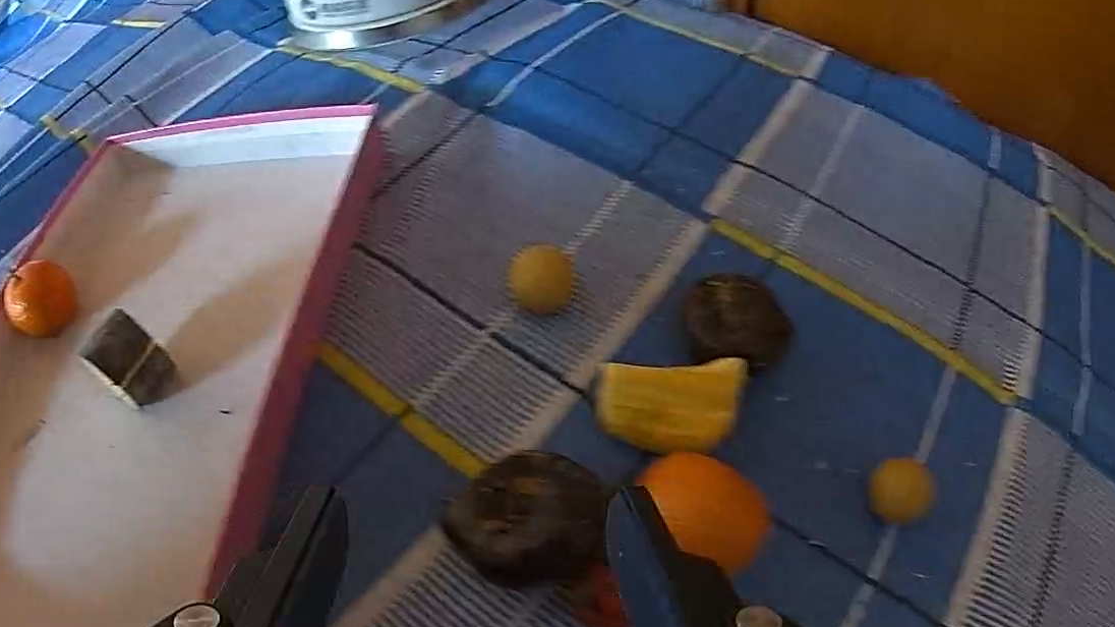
**Question:** If you nudge a selection box from the dark round wrinkled fruit at column 526, row 523 to the orange at column 712, row 510 on this image using arrow keys, do you press left or right?
**Answer:** Right.

**Question:** Numbering the items starting from the image's right edge, which gets number 1, the orange at column 712, row 510 or the dark round wrinkled fruit at column 526, row 523?
**Answer:** The orange.

**Question:** If the image is split into two equal columns numbered 0 and 1 from the right, which holds the pink-rimmed tray at column 91, row 514, column 1 or column 0?
**Answer:** Column 1.

